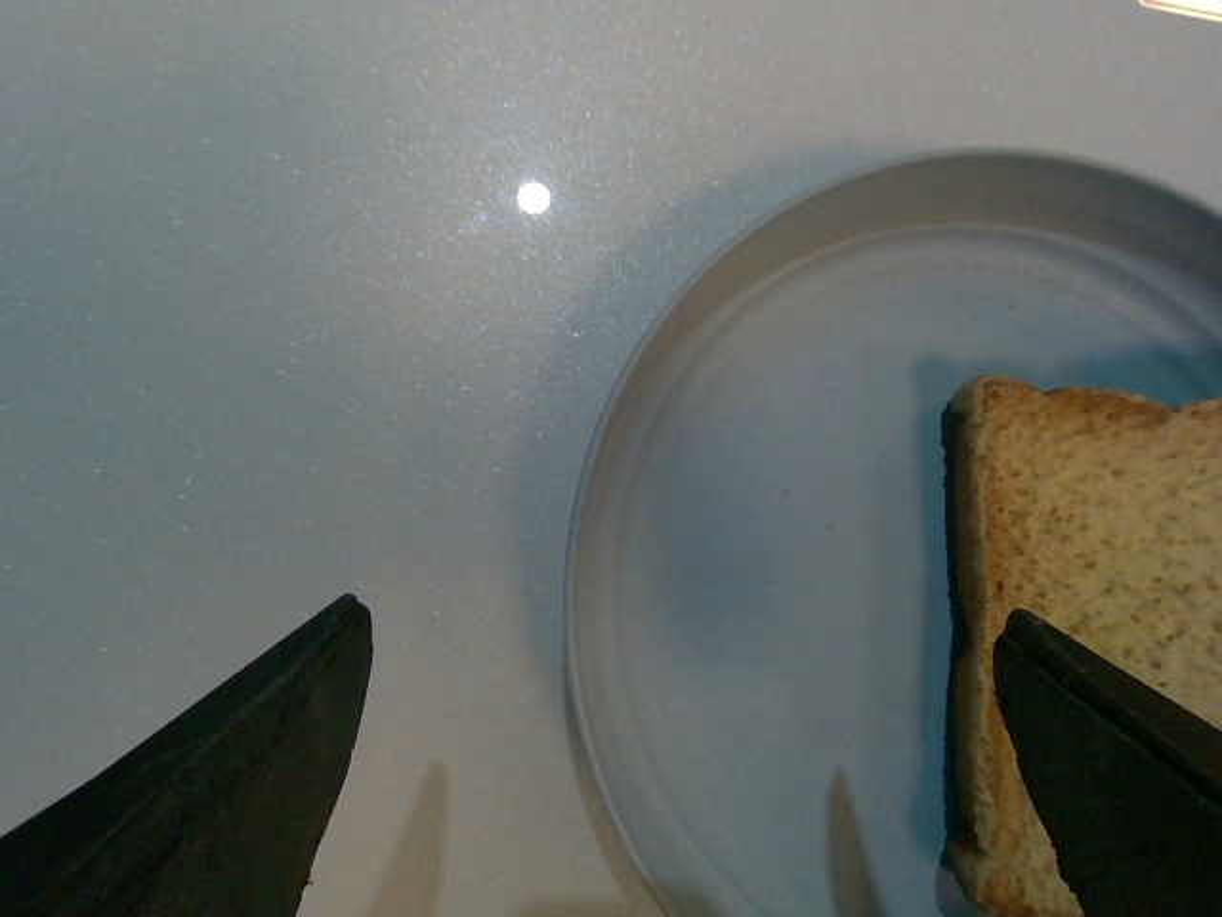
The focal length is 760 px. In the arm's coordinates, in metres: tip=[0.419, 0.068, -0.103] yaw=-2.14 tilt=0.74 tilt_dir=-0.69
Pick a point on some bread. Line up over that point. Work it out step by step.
Bread: at (1083, 491)
Spot straight below the gripper: (612, 630)
Error right in the picture ≈ 0.096 m
Error up in the picture ≈ 0.030 m
Picture right, in the arm's axes = (cos(yaw), sin(yaw)) = (cos(-2.14), sin(-2.14)) = (-0.539, -0.842)
Picture up, in the arm's axes = (-sin(yaw), cos(yaw)) = (0.842, -0.539)
Move = error right × picture right + error up × picture up = 0.096 × (-0.539, -0.842) + 0.030 × (0.842, -0.539) = (-0.026, -0.097) m
Goal = tip + move = (0.419, 0.068) + (-0.026, -0.097) = (0.393, -0.029) m
Length of the move = √((-0.026)² + (-0.097)²) = 0.100 m
Lined up before the move (within 0.02 m)? 0.100 ≥ 0.02, so no
